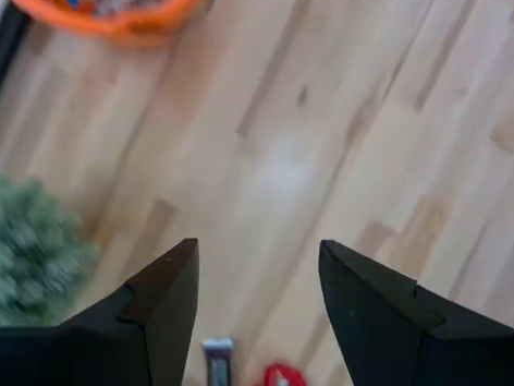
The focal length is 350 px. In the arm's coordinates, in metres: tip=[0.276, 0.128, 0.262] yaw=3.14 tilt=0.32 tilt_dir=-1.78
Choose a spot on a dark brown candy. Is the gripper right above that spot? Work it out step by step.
Dark brown candy: at (217, 360)
Going straight down, the gripper lands at: (222, 202)
Error right in the image ≈ -0.007 m
Error up in the image ≈ -0.170 m
Image right, in the arm's axes = (cos(yaw), sin(yaw)) = (cos(3.14), sin(3.14)) = (-1.000, 0.002)
Image up, in the arm's axes = (-sin(yaw), cos(yaw)) = (-0.002, -1.000)
Move = error right × image right + error up × image up = -0.007 × (-1.000, 0.002) + (-0.170) × (-0.002, -1.000) = (0.007, 0.170) m
New position = tip + move = (0.276, 0.128) + (0.007, 0.170) = (0.283, 0.298) m
Length of the move = √(0.007² + 0.170²) = 0.170 m
Lined up (within 0.02 m)? 0.170 ≥ 0.02, so no
